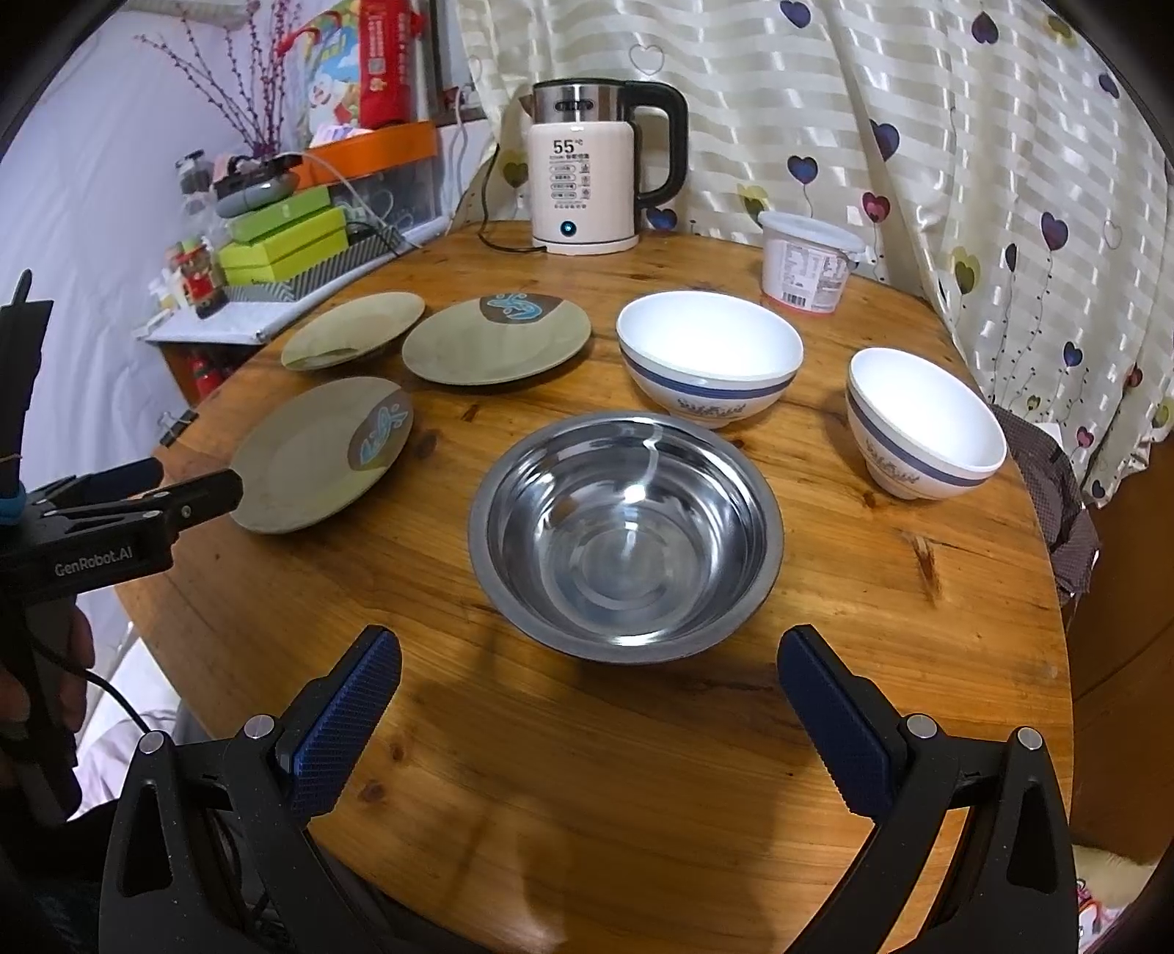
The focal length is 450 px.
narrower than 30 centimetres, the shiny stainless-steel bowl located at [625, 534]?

yes

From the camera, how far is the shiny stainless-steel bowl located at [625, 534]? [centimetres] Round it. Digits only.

22

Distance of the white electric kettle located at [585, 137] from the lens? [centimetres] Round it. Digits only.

40

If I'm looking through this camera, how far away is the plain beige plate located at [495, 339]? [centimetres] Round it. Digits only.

35

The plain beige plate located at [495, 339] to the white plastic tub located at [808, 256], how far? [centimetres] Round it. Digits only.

31

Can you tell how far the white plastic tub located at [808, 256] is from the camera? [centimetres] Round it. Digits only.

35

